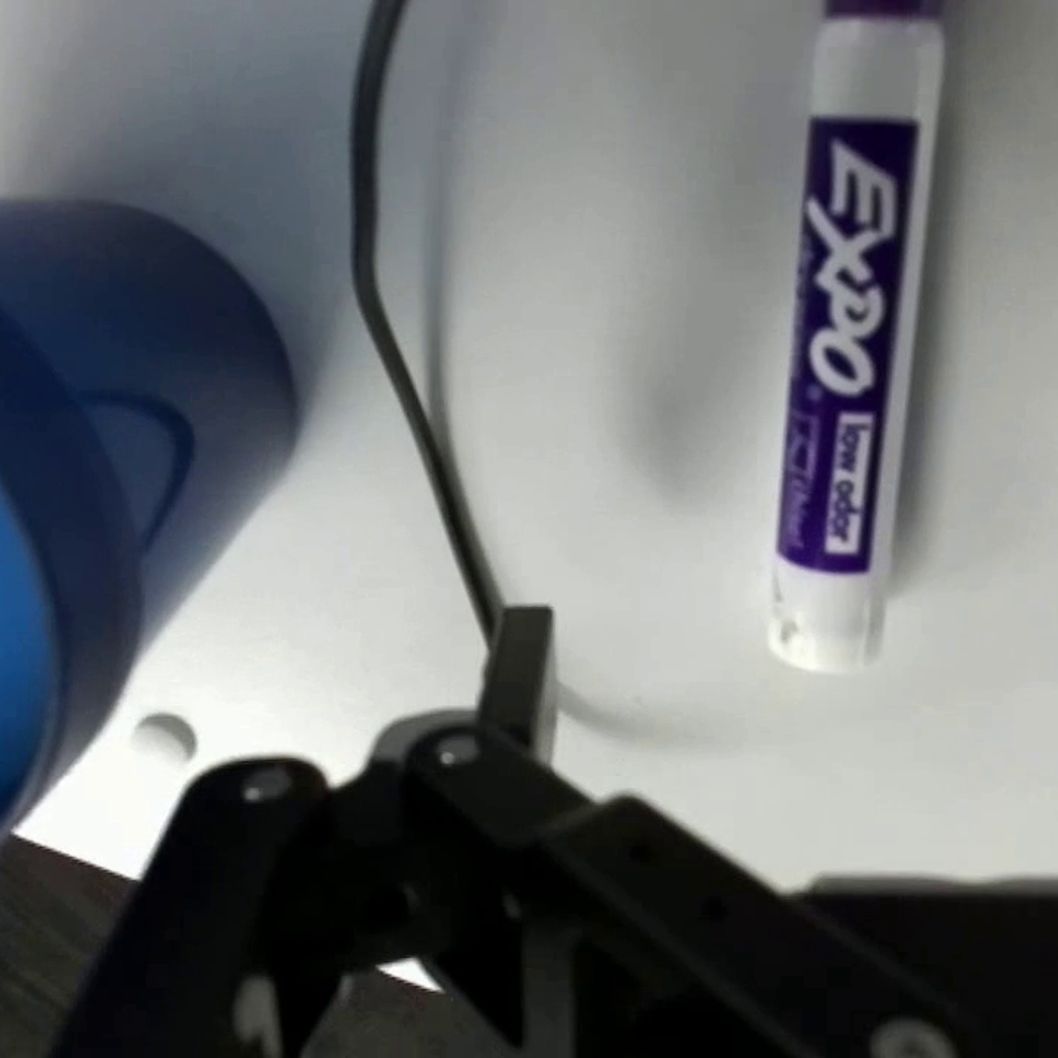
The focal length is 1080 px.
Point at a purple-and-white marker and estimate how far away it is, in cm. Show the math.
Position in the image: (877, 46)
Edge pixels: (797, 327), (912, 339)
Size in the image = sqrt((912 - 797)^2 + (339 - 327)^2) = 116 px
True size: about 1.7 cm
Depth = focal length * true size / size in the image = 1080 * 1.7 / 116 = 15.8 cm
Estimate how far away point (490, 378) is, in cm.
17.7
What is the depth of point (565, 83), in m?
0.162
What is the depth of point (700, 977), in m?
0.077
